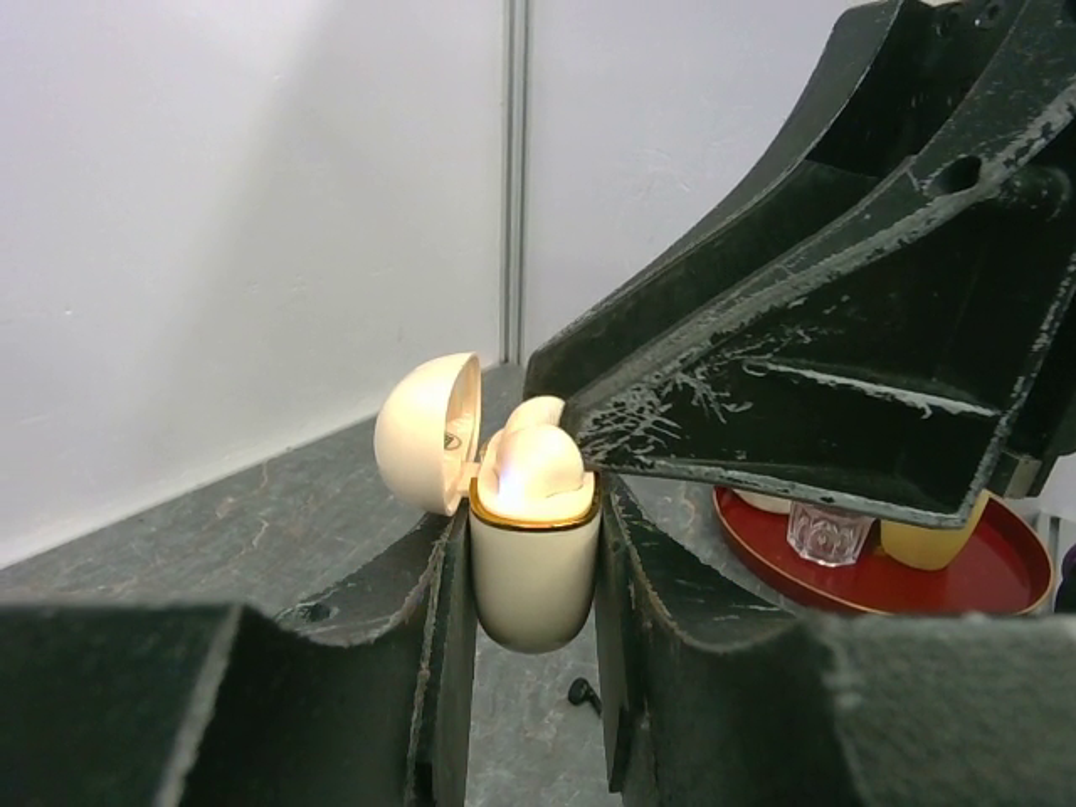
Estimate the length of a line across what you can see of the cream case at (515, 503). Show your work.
Physical span ≈ 5.2 cm
Opposite edges: (422, 365), (588, 611)
Apparent span = √((588 - 422)² + (611 - 365)²) = 297 px
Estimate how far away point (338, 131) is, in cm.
73.0
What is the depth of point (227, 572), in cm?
56.5
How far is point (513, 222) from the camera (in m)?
0.98
